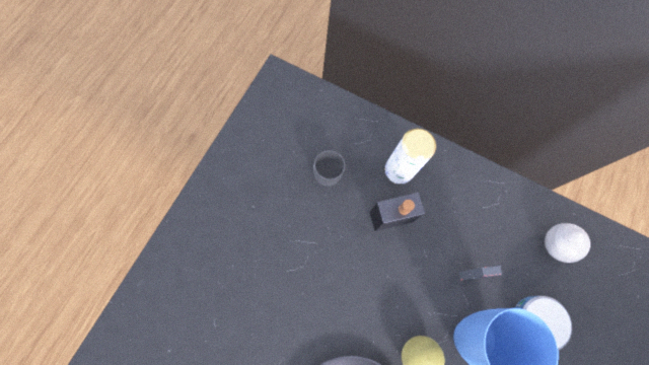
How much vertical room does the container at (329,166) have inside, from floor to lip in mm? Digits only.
37

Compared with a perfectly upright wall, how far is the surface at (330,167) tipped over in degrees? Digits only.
90

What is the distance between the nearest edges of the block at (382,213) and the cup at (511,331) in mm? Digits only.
167

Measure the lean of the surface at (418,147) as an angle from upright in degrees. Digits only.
90

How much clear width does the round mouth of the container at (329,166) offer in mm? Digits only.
50

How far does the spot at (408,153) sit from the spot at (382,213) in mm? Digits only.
103

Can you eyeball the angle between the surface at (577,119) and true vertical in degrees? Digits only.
0

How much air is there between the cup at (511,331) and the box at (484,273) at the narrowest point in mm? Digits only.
47

